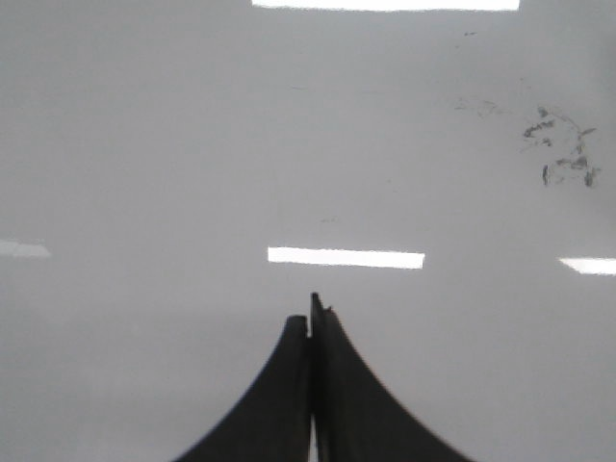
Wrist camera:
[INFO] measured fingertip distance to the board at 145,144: 10 in
